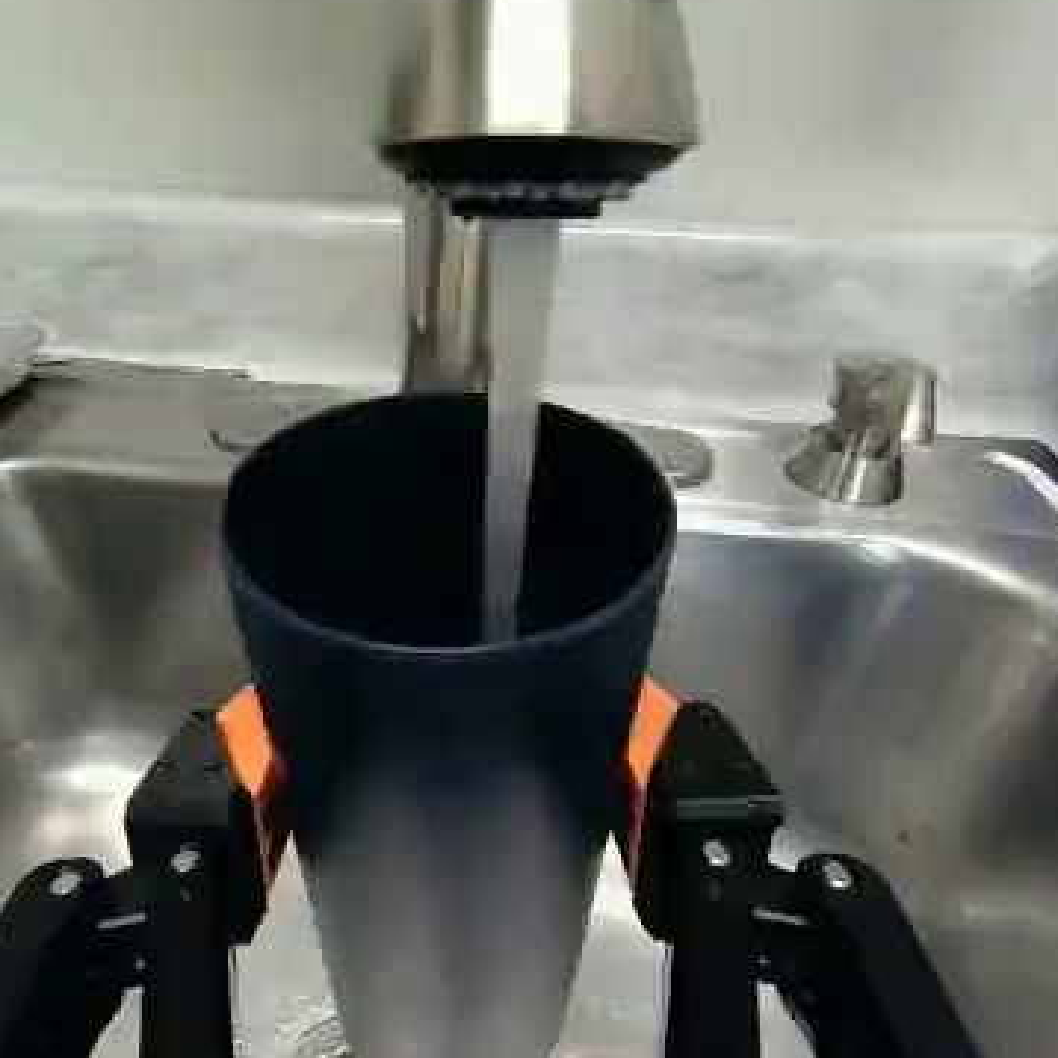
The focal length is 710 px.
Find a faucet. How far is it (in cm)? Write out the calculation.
Pixel: (539, 93)
Edges: (385, 101), (695, 101)
Span in pixels = 695 - 385 = 310 px
Physical span ≈ 4.4 cm
Distance = focal length * physical span / span in pixels = 710 * 4.4 / 310 = 10.1 cm
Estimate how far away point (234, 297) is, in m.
0.423
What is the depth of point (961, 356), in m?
0.381
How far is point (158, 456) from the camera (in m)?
0.360
